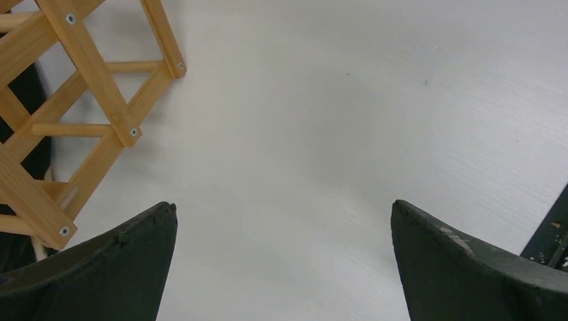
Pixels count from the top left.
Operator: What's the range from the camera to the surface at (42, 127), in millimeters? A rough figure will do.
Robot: 358 mm
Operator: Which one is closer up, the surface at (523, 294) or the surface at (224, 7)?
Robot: The surface at (523, 294)
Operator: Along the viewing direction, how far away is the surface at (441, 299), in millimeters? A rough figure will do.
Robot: 101 mm
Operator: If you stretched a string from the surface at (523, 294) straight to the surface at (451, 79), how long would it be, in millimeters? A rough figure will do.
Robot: 303 mm
